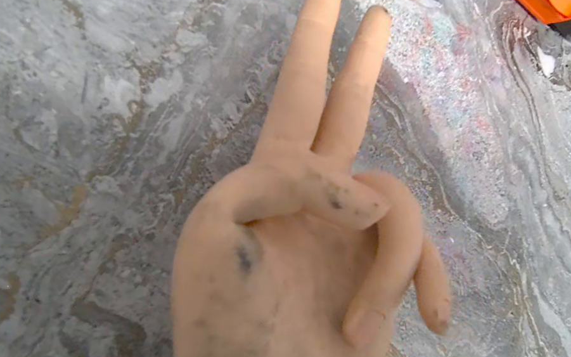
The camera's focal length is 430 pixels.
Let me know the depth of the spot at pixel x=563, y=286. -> 28.6 cm
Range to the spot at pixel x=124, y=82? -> 16.9 cm
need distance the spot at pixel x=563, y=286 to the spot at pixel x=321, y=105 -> 25.0 cm
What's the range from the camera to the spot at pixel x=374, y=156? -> 22.1 cm
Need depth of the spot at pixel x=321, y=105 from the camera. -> 15.4 cm
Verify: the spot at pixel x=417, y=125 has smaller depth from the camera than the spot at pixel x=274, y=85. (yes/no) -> no
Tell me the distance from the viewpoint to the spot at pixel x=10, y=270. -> 14.0 cm
